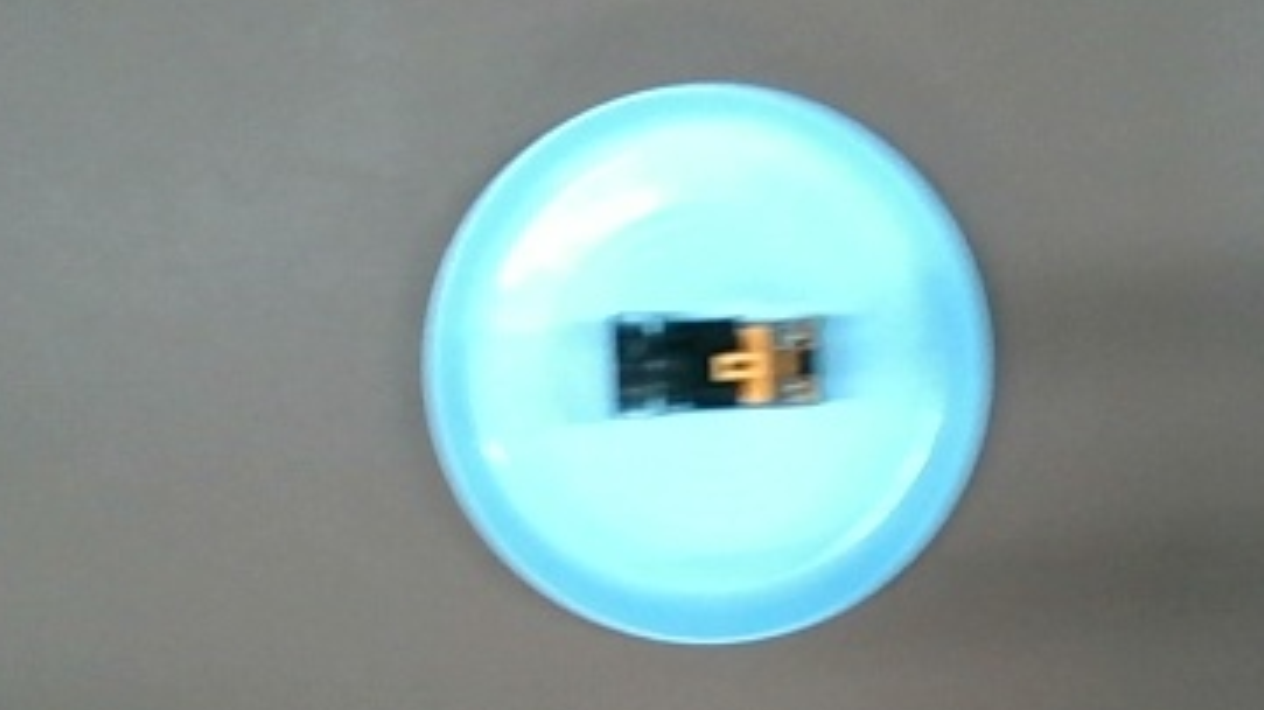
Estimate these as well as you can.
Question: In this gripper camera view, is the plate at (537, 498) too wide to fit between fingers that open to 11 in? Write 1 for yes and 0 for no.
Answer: 0

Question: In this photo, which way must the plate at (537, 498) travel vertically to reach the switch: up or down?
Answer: up

